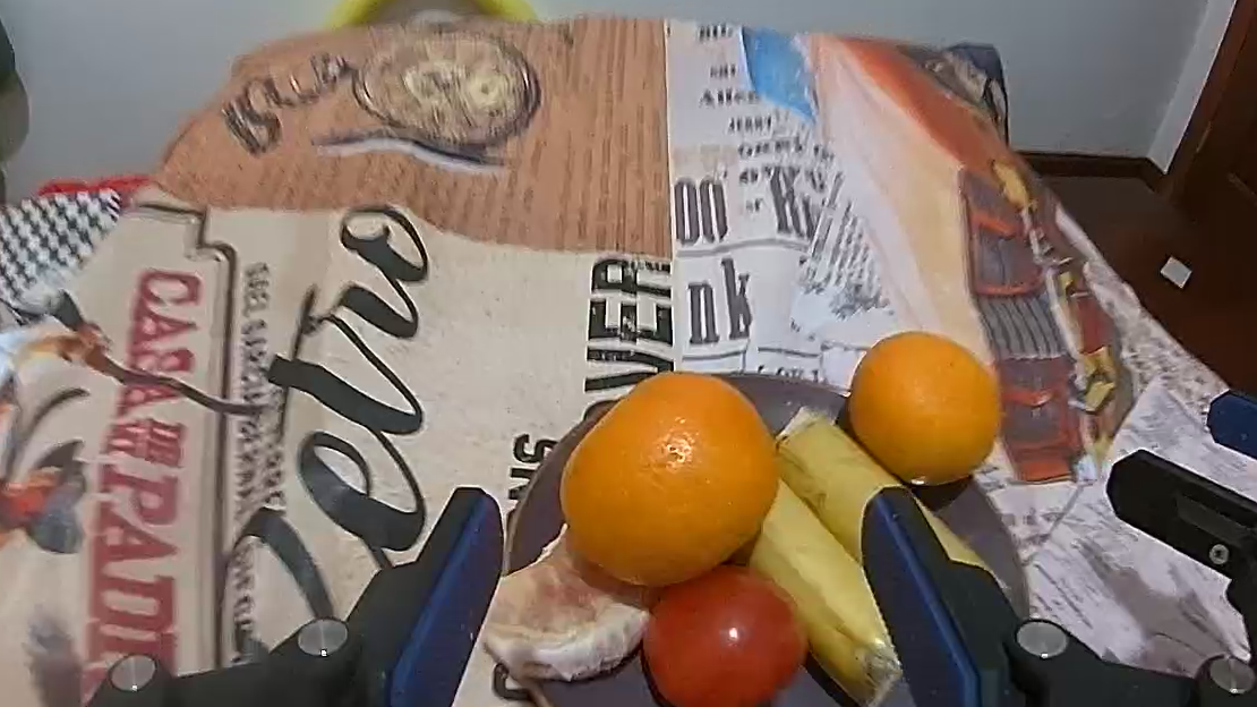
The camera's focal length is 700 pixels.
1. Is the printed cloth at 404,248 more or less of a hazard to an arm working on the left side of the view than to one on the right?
More
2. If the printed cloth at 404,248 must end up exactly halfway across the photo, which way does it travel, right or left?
Right
